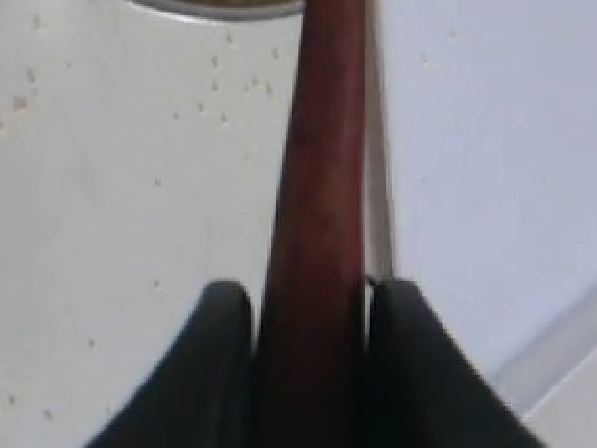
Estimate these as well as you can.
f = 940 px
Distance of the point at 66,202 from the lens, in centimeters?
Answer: ~22.7 centimeters.
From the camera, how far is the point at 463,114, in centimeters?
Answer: ~31.9 centimeters.
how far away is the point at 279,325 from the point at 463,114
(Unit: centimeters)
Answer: ~22.8 centimeters.
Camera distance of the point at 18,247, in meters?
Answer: ~0.223 meters.
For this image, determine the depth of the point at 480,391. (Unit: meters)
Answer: ~0.093 meters.
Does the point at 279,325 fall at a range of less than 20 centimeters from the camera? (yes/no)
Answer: Yes.
